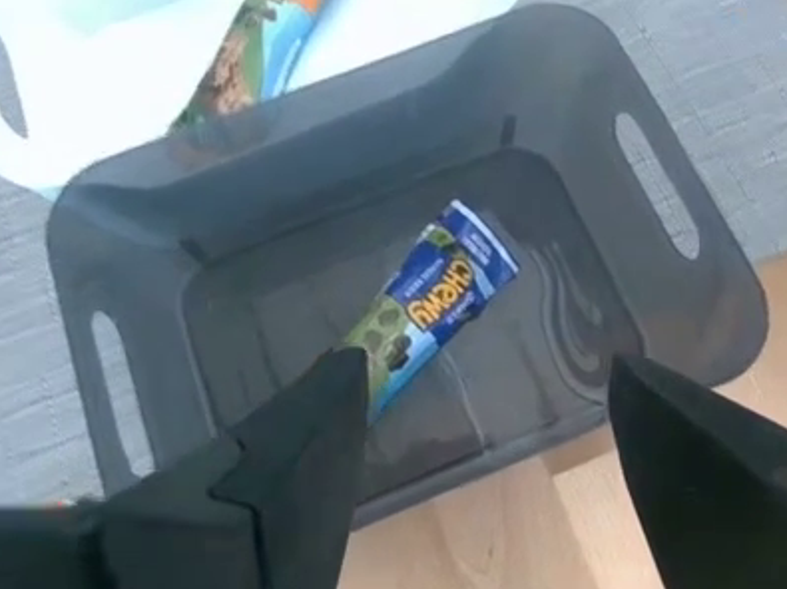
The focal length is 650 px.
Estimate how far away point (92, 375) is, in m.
0.19
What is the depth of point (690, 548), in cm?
8.1
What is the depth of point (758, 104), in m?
0.30
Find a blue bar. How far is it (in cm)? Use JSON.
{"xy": [439, 307], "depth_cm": 24.5}
